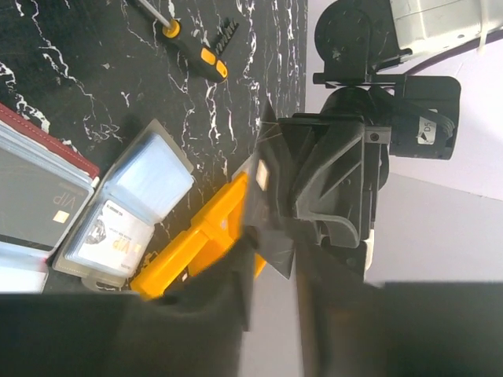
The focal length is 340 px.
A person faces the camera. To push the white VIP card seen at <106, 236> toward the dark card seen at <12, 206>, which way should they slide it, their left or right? right
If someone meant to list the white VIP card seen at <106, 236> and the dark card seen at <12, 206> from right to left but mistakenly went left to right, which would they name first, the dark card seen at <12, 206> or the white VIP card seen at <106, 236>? the dark card
